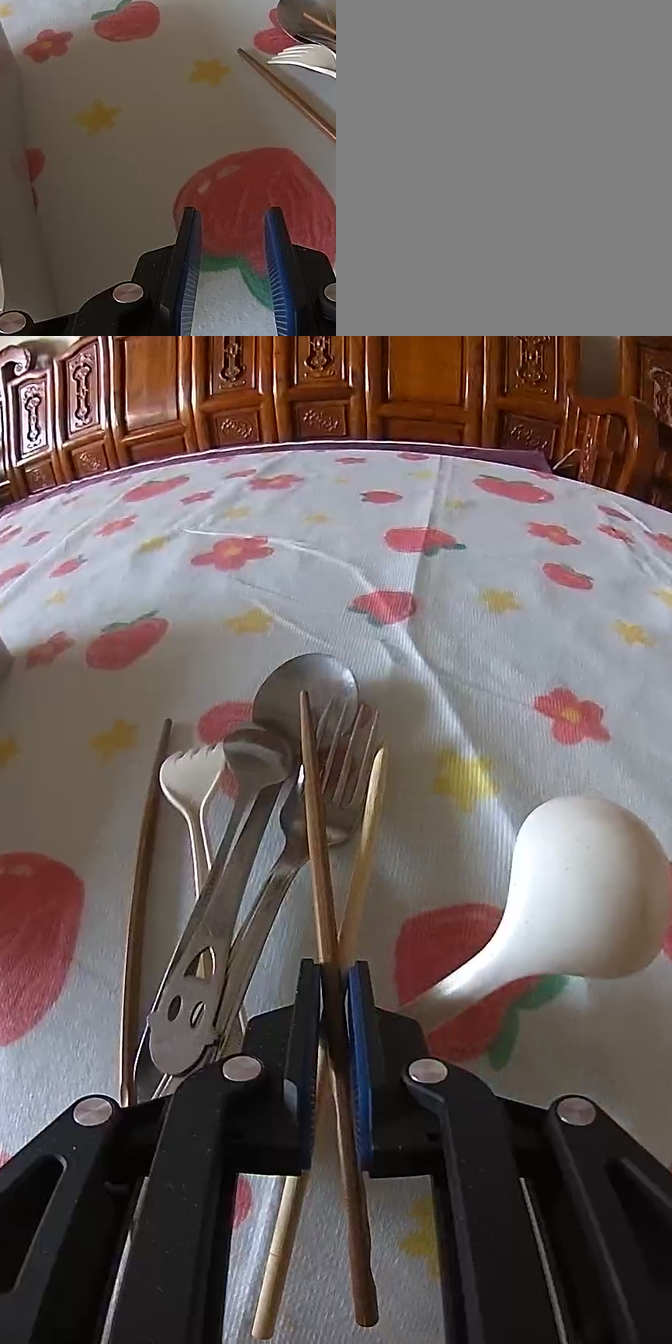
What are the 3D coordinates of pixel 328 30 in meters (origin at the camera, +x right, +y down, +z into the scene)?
(0.106, -0.091, 0.229)

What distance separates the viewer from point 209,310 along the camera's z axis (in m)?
0.159

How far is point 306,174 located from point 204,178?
0.052m

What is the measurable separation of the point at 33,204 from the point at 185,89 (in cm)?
10.9

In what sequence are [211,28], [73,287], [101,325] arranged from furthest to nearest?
[211,28], [73,287], [101,325]

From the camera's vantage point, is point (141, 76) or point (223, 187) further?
point (141, 76)

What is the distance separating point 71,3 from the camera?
0.285 m

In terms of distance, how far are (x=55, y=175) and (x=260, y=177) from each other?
107 millimetres

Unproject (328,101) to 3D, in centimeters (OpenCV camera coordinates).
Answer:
(9.4, -3.8, 21.1)

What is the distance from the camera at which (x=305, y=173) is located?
189mm

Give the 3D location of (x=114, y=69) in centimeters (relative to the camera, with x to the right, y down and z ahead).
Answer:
(-3.5, -6.1, 23.9)

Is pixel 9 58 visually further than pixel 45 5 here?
No

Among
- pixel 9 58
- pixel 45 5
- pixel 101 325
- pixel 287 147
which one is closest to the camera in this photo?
pixel 101 325

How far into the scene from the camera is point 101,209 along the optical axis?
0.623 ft

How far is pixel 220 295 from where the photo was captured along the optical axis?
0.533 ft

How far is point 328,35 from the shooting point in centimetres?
22.9

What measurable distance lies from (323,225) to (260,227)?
3.1cm

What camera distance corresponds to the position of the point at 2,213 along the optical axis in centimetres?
13.7

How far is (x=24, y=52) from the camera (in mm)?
258

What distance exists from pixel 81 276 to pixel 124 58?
0.140 m

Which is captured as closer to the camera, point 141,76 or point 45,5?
point 141,76

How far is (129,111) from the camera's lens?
0.221 m

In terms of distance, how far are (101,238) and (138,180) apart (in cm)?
3.6
